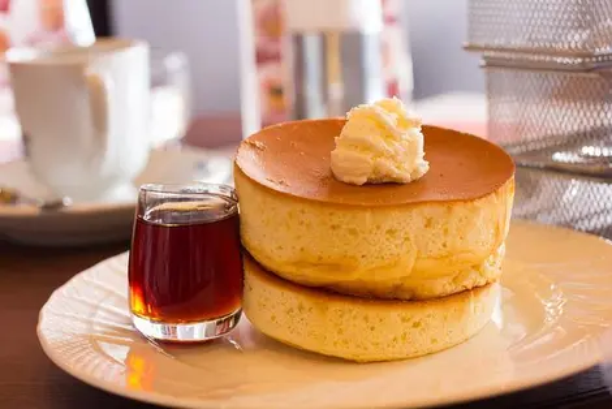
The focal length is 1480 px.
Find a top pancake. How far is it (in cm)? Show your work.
Position in the image: (317, 181)
Opposite edges: (236, 158), (512, 173)
Span in the image = √((512 − 236)² + (173 − 158)²) = 276 px
Actual span ≈ 12.4 cm
Depth = focal length × actual span / span in the image = 1480 × 12.4 / 276 = 66.5 cm
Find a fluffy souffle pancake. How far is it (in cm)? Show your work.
Position in the image: (375, 215)
Opposite edges: (240, 199), (508, 228)
Span in the image = √((508 − 240)² + (228 − 199)²) = 270 px
Actual span ≈ 11.3 cm
Depth = focal length × actual span / span in the image = 1480 × 11.3 / 270 = 61.9 cm
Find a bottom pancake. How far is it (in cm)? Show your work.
Position in the image: (362, 318)
Opposite edges: (245, 310), (482, 326)
Span in the image = √((482 − 245)² + (326 − 310)²) = 238 px
Actual span ≈ 9.9 cm
Depth = focal length × actual span / span in the image = 1480 × 9.9 / 238 = 61.6 cm
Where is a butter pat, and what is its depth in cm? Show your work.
Position in the image: (379, 145)
Opposite edges: (331, 162), (421, 132)
Span in the image = √((421 − 331)² + (162 − 132)²) = 95 px
Actual span ≈ 4.1 cm
Depth = focal length × actual span / span in the image = 1480 × 4.1 / 95 = 63.9 cm
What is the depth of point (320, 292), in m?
0.618
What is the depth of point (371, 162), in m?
0.629
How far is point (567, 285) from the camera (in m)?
0.682
